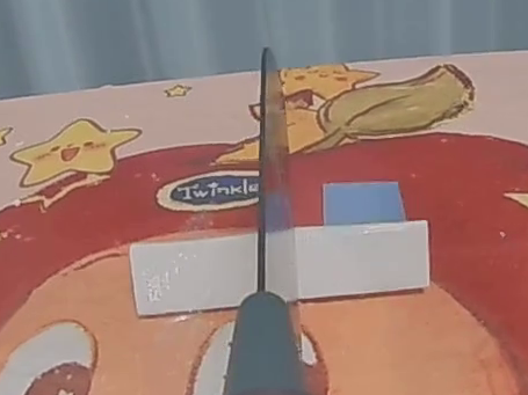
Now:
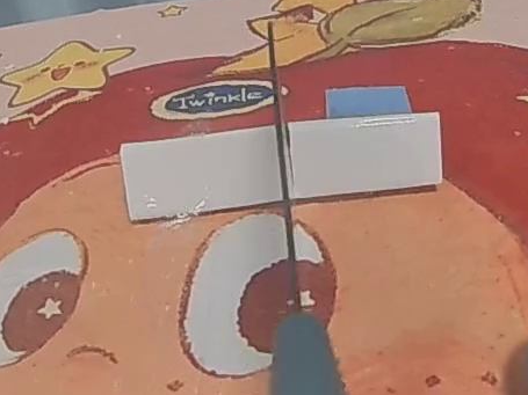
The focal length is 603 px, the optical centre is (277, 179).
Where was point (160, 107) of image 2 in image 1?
[165, 196]
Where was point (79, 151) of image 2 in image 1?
[88, 239]
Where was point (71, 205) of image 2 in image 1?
[81, 296]
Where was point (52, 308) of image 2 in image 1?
out of view
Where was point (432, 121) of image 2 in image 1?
[422, 222]
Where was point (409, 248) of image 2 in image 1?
[396, 351]
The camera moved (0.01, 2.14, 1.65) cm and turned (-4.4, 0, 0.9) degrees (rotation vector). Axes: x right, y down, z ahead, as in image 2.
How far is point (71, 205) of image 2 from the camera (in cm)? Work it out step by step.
Same point in image 1: (81, 296)
Lens distortion: too large to triangulate
Depth ≈ 23.5 cm
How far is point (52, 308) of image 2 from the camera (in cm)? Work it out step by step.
Same point in image 1: out of view, so can't triangulate
Depth ≈ 19.0 cm
